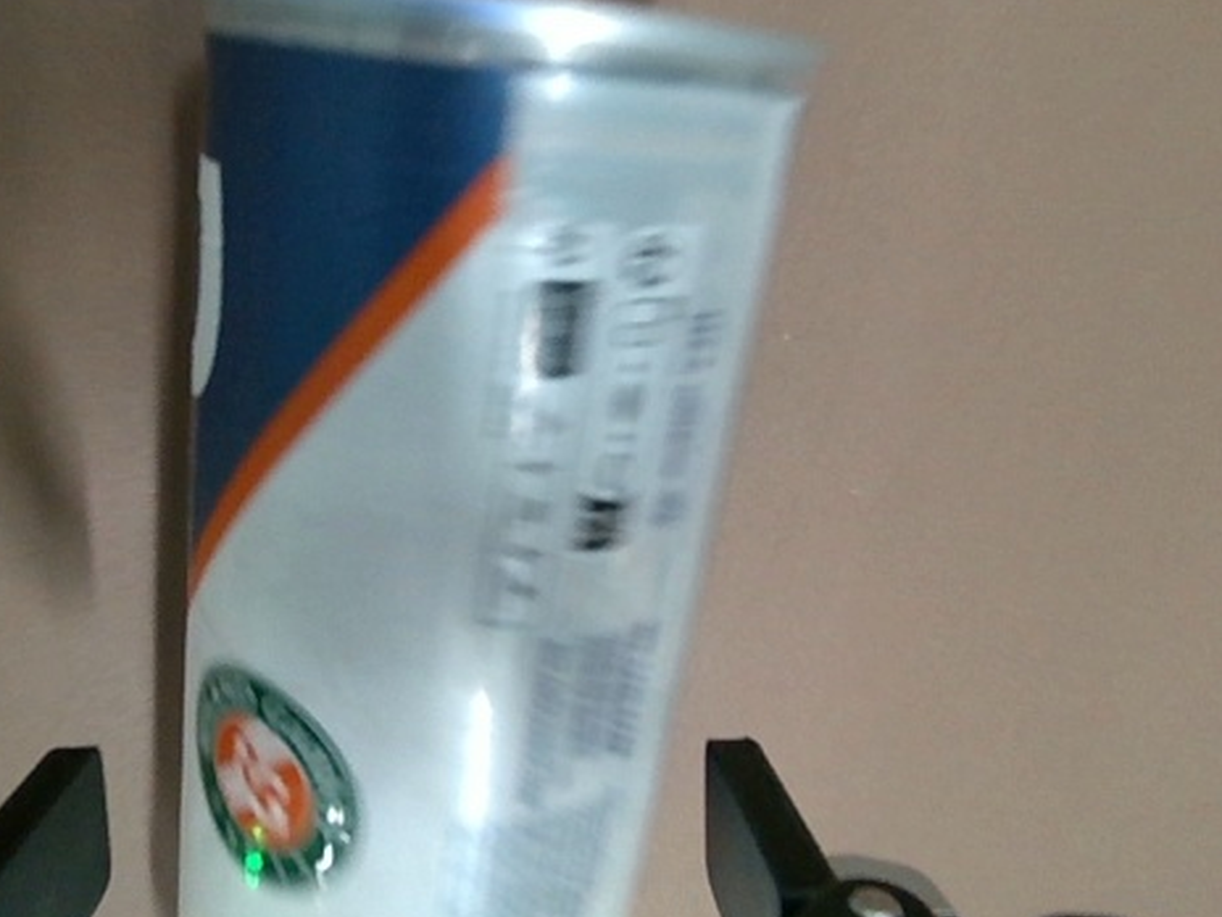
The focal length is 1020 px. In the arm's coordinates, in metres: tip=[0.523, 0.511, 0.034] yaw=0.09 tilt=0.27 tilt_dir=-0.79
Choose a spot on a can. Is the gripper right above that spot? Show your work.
Can: pixel (470, 544)
Where the gripper would land: (408, 760)
Offset right in the image ≈ 0.006 m
Offset up in the image ≈ 0.049 m
Image right, in the arm's axes = (cos(yaw), sin(yaw)) = (cos(0.09), sin(0.09)) = (0.996, 0.090)
Image up, in the arm's axes = (-sin(yaw), cos(yaw)) = (-0.090, 0.996)
Move = offset right × image right + offset up × image up = 0.006 × (0.996, 0.090) + 0.049 × (-0.090, 0.996) = (0.002, 0.049) m
New position = tip + move = (0.523, 0.511) + (0.002, 0.049) = (0.525, 0.560) m
Distance to move = √(0.002² + 0.049²) = 0.049 m
Lined up (within 0.02 m)? 0.049 ≥ 0.02, so no
